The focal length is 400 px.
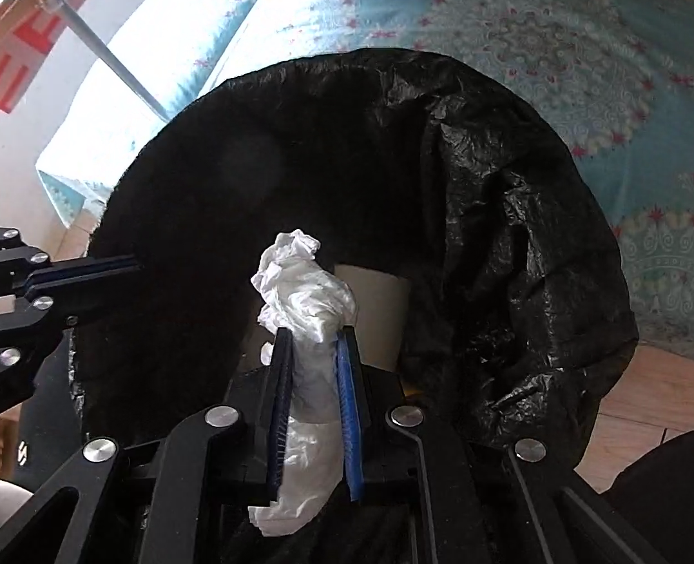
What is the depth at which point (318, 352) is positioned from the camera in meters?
0.123

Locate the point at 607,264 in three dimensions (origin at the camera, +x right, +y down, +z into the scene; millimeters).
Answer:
(75, -3, 96)

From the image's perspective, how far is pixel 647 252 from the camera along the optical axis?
22.0 cm

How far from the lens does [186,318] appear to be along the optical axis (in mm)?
246

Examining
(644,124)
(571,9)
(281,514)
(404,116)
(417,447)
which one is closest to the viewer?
(417,447)

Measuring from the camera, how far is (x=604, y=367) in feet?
0.292

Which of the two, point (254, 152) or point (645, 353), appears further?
point (645, 353)

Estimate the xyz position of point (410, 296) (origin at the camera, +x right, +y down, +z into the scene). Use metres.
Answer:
(0.042, 0.010, 0.259)

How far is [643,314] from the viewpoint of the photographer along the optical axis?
0.733ft

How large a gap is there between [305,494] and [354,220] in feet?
0.530

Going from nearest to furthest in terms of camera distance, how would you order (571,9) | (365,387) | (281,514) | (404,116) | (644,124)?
(365,387) < (281,514) < (404,116) < (644,124) < (571,9)

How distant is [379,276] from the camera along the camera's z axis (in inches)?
10.19

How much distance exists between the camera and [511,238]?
0.380 feet

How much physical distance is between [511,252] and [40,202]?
155.5cm

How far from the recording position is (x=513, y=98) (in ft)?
0.399

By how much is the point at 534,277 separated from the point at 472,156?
4.2 centimetres

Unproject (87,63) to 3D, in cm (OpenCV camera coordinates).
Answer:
(-96.5, -80.0, 107.6)

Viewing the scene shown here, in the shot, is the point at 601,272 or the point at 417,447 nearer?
the point at 417,447

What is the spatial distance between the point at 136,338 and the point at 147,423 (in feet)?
0.171

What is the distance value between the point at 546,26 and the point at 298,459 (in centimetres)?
37.8

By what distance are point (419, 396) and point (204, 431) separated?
178 millimetres

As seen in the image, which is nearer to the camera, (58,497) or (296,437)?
(58,497)

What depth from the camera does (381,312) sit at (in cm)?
25.7
